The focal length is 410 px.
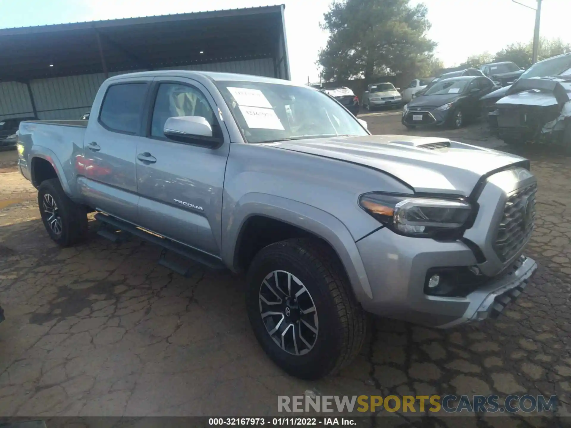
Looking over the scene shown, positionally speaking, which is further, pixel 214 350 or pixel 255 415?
pixel 214 350

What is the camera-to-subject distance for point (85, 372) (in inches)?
102

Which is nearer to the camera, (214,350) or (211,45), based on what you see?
(214,350)

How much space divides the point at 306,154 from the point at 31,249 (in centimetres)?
406

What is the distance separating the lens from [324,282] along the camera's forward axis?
212 cm

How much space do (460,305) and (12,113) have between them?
28728 mm

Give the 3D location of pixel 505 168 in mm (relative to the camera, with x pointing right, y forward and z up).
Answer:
(1291, 2385, 265)

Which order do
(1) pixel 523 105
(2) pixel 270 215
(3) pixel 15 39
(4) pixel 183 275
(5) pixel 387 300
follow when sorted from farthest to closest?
1. (3) pixel 15 39
2. (1) pixel 523 105
3. (4) pixel 183 275
4. (2) pixel 270 215
5. (5) pixel 387 300

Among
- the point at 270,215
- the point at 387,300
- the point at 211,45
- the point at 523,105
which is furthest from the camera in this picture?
the point at 211,45

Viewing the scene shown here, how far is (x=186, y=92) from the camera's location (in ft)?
10.4

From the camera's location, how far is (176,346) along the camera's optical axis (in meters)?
2.82

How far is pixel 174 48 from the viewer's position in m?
18.7

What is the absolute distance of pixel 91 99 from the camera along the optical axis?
24781 mm

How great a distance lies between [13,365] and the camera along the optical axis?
8.89 feet

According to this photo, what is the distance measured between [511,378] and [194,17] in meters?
13.3

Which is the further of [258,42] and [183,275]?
[258,42]

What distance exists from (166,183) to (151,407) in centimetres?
155

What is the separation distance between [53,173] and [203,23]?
35.5 ft

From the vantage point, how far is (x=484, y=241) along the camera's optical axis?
2021mm

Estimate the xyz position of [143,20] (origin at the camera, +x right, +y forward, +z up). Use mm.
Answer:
(-4519, 12922, 6175)

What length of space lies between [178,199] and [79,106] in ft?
83.2

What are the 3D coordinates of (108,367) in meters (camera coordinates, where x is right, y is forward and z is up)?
(-1.14, 2.63, -0.99)

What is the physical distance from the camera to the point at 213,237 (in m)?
2.80
